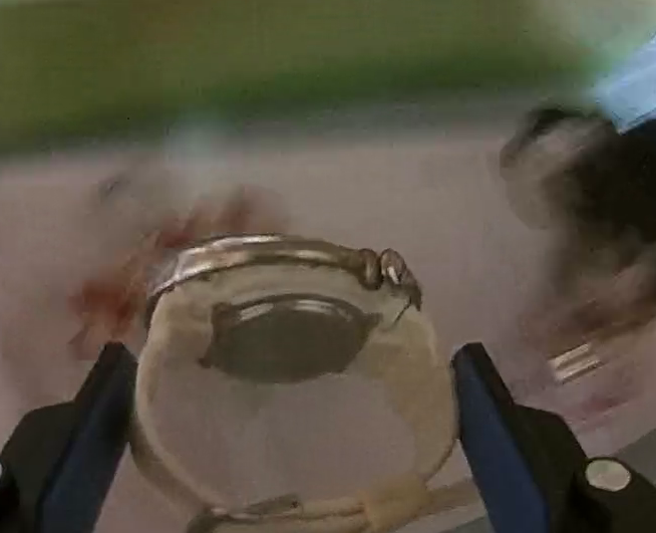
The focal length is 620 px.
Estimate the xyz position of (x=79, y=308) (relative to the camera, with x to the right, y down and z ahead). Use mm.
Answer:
(-69, 13, 162)

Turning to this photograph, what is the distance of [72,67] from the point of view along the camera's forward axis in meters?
0.14

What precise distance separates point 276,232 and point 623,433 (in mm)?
157

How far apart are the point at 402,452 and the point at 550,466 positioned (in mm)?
105

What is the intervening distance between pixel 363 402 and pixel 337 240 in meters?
0.05

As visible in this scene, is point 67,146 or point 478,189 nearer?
point 67,146

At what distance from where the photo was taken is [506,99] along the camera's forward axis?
0.809ft

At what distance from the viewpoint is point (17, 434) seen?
8.3 cm

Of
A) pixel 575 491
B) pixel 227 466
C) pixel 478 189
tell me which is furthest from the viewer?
pixel 478 189

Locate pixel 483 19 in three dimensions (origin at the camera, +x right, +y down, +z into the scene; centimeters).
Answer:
(5.1, -7.8, 18.2)

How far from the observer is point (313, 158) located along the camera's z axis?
20.5 cm

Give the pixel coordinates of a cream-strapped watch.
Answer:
[292,391]

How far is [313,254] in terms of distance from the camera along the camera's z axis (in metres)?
0.12

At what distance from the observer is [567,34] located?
0.21 m

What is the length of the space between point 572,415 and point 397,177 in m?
0.11

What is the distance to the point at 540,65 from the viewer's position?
0.23m

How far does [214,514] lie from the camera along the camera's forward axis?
9.8cm

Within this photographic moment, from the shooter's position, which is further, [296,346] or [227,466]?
[227,466]
